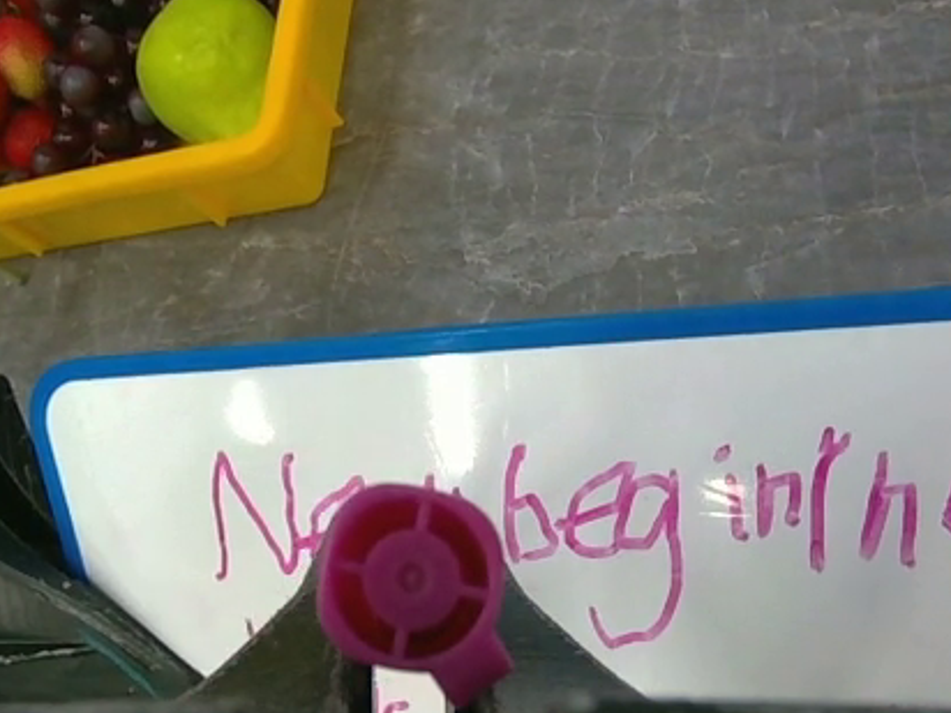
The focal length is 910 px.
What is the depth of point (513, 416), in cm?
20.1
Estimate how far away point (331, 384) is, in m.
0.217
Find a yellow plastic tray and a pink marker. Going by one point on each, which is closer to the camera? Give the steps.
Yellow plastic tray: at (264, 169), depth ≈ 39.7 cm
Pink marker: at (414, 554), depth ≈ 7.9 cm
Compare the depths: 7.9 < 39.7
Closer to the camera: pink marker
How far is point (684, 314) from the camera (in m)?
0.182
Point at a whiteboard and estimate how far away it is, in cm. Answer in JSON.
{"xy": [889, 497], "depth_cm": 17.4}
